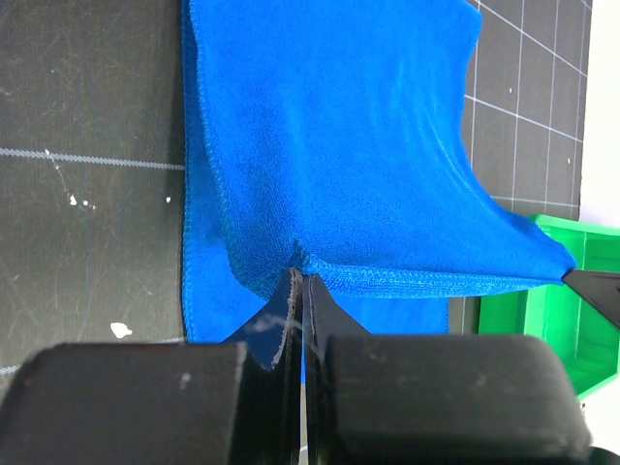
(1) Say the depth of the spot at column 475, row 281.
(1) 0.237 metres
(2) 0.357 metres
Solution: 1
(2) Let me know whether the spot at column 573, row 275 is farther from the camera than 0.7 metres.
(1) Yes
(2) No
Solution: 2
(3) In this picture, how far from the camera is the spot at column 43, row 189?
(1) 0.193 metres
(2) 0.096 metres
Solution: 1
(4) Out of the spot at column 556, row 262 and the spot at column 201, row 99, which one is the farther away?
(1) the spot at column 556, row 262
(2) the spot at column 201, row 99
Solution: 1
